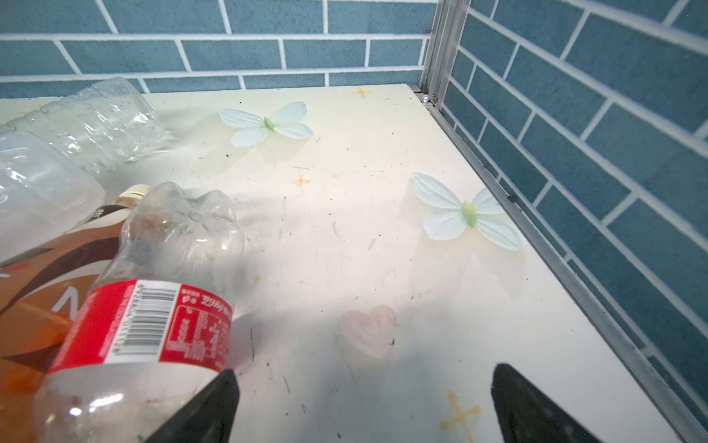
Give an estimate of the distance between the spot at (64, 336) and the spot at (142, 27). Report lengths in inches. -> 14.1 in
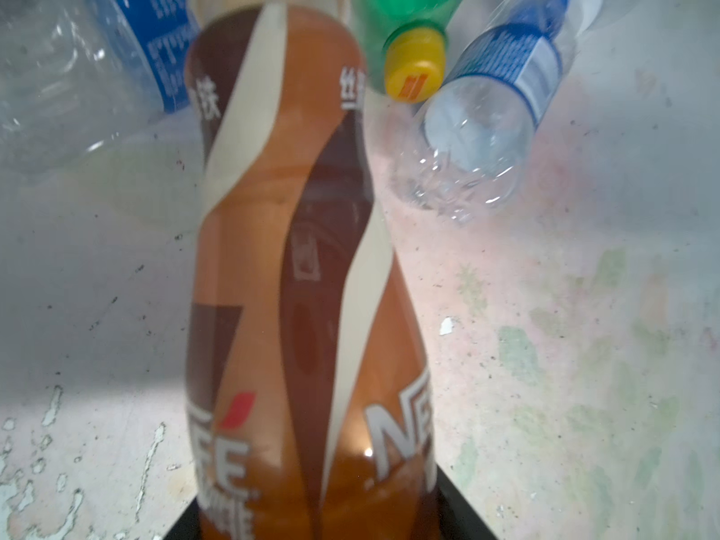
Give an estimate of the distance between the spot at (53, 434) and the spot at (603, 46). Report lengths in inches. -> 17.7 in
